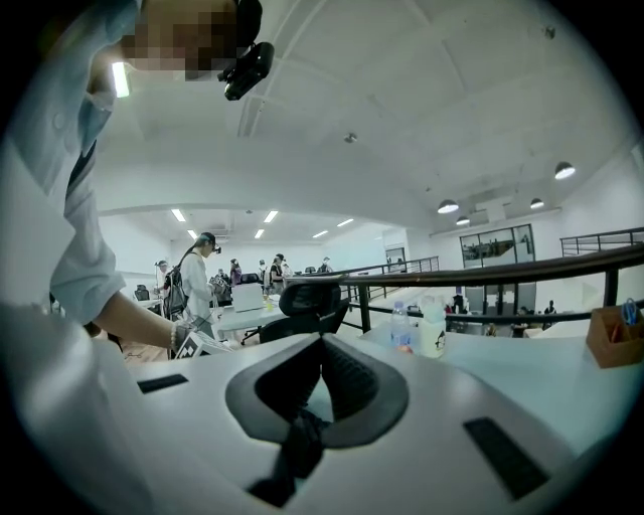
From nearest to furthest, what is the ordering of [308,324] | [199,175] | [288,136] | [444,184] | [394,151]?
[308,324] < [199,175] < [288,136] < [394,151] < [444,184]

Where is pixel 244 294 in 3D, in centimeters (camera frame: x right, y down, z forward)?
(-80.9, 36.0, 140.8)

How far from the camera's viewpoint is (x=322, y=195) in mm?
2750

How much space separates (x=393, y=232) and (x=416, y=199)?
163.6 centimetres

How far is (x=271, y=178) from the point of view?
2.224 m

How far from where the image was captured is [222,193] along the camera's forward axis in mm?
1827

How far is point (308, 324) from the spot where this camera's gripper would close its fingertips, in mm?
529

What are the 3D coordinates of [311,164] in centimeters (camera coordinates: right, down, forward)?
(-23.9, -179.4, 260.0)

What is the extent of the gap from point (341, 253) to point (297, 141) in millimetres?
3770

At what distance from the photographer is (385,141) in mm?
2578

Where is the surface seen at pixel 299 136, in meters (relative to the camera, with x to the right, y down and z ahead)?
(-0.447, -2.228, 2.294)

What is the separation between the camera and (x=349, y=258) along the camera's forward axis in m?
5.206

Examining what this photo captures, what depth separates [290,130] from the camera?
212.6 cm

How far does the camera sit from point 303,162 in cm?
251.3

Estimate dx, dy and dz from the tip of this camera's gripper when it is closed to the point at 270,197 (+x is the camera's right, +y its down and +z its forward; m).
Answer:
(-0.846, -1.022, 2.122)

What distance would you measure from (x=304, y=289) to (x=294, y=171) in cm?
252.8

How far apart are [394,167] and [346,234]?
9.146 ft

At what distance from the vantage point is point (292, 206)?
2433 millimetres

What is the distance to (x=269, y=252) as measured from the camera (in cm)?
543.8

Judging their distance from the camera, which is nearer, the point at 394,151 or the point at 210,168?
the point at 210,168

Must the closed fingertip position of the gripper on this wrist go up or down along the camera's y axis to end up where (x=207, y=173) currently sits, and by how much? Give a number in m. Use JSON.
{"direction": "up", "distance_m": 1.277}

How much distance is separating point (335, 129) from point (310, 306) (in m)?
3.085

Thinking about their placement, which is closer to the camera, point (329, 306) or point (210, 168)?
point (329, 306)

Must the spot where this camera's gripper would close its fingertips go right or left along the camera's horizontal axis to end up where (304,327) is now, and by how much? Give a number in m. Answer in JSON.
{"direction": "left", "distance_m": 0.072}

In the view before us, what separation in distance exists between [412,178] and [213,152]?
469.9cm

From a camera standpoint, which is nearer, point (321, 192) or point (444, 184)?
point (321, 192)

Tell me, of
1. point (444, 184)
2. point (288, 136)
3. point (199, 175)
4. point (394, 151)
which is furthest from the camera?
point (444, 184)
